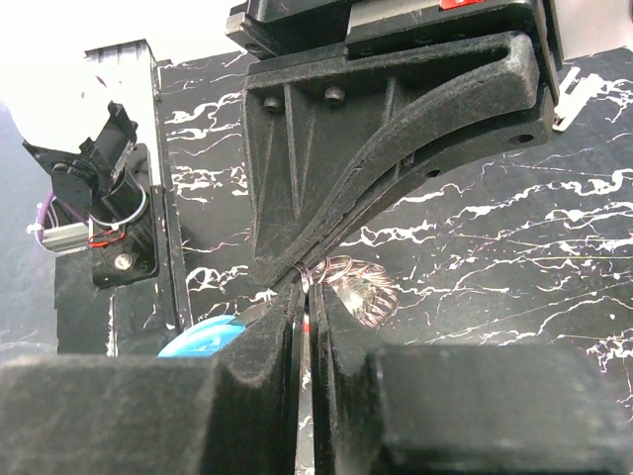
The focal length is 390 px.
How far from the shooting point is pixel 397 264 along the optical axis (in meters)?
0.423

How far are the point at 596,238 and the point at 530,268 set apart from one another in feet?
0.299

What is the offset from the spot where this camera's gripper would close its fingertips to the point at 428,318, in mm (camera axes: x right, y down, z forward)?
(121, 61, 244)

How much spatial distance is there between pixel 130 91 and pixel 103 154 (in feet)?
0.928

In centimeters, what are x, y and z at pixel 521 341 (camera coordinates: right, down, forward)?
(20.1, 9.9, 38.0)

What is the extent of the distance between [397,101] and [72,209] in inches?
18.00

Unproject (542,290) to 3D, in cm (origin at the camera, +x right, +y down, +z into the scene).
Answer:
(23.6, 5.2, 40.5)

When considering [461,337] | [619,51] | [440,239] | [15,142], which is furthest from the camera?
[619,51]

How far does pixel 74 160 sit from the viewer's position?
0.335 metres

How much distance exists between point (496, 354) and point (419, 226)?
42.6 centimetres

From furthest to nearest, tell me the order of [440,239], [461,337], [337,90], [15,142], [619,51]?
[619,51] → [15,142] → [440,239] → [461,337] → [337,90]

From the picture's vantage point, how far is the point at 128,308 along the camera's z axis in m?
0.408

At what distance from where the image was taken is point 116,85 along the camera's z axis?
58.1cm

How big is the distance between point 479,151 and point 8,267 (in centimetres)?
50.9

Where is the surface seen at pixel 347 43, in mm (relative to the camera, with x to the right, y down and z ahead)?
(9, -58, 113)

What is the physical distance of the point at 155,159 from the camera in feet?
1.653

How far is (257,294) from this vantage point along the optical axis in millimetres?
411

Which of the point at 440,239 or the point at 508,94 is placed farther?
the point at 440,239

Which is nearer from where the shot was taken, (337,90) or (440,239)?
(337,90)

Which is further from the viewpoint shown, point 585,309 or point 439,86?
point 585,309

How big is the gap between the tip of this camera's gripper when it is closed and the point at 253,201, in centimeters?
3.8

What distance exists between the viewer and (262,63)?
0.143m

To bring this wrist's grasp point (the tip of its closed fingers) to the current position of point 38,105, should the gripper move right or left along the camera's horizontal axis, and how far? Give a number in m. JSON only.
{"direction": "left", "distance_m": 0.204}

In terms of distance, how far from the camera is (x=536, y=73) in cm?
10.2

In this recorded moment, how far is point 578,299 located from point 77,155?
49.8cm

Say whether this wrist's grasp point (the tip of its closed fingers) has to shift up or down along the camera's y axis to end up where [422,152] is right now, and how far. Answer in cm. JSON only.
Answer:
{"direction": "up", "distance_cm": 4.7}

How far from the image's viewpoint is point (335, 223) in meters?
0.143
